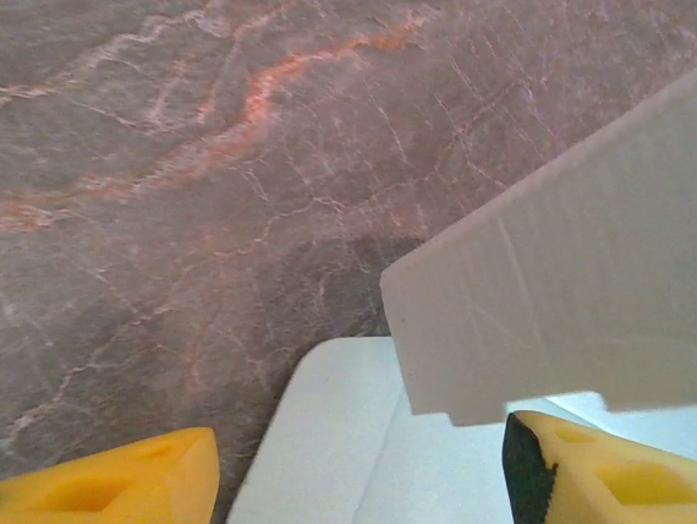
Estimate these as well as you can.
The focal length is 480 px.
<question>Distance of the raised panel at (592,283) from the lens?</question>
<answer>Roughly 8.8 cm.</answer>
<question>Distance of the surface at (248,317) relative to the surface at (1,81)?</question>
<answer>My estimate is 8.9 cm.</answer>
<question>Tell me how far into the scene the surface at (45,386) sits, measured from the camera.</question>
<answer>It's roughly 11.8 cm from the lens.</answer>
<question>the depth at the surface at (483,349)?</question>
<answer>Around 11.4 cm.</answer>
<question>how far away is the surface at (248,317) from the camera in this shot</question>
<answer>I'd estimate 14.2 cm.</answer>
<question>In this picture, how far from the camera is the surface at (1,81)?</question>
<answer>It's roughly 12.3 cm from the lens.</answer>
